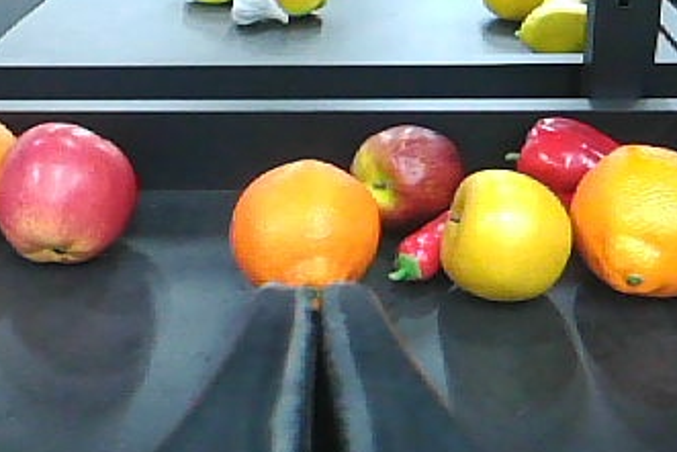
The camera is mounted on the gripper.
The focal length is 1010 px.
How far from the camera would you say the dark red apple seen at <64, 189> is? 663 mm
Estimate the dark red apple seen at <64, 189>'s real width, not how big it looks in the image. 92 mm
